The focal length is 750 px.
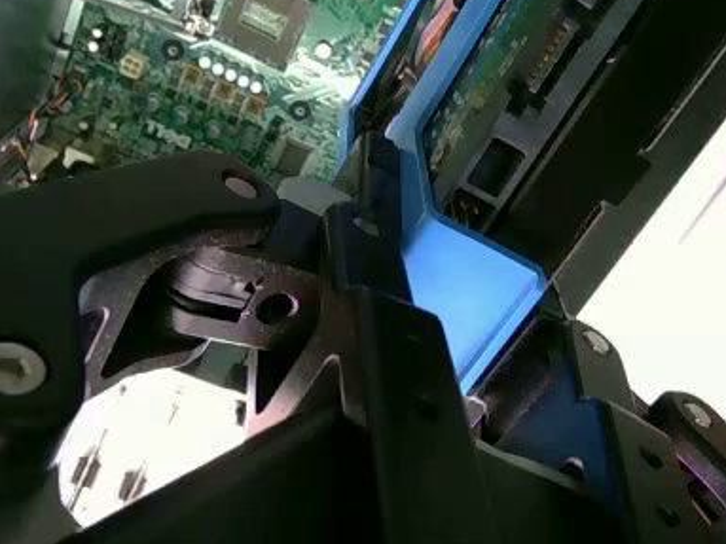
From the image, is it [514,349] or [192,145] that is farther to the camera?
[192,145]

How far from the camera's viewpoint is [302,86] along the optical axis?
0.41 m

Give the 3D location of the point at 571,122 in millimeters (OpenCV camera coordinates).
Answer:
(36, -26, 127)

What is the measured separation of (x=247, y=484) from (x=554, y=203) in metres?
0.08

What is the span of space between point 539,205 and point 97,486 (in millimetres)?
528

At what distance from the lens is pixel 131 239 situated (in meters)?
0.09

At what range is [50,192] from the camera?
9.0 centimetres

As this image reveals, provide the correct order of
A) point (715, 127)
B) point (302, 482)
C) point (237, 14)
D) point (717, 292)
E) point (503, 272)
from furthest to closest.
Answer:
point (717, 292), point (237, 14), point (715, 127), point (503, 272), point (302, 482)

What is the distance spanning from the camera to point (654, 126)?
0.13 m

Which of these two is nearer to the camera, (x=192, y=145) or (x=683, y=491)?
(x=683, y=491)

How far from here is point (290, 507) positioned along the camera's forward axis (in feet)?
0.24

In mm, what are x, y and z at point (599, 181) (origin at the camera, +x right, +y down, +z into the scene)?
(42, -16, 131)

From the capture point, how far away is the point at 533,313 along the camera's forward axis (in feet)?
0.44

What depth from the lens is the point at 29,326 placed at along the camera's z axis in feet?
0.24

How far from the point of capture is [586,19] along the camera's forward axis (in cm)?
12.1

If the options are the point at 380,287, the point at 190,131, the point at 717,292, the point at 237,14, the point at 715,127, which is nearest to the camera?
the point at 380,287

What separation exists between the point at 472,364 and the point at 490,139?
1.59 inches

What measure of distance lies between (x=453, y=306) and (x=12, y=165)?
0.35m

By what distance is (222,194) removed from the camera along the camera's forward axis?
0.10 metres

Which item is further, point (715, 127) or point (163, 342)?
point (715, 127)

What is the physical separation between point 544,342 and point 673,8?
5.8cm

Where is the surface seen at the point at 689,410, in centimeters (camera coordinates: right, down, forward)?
(5.4, 2.3, 12.2)

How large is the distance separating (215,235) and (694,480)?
0.08 m
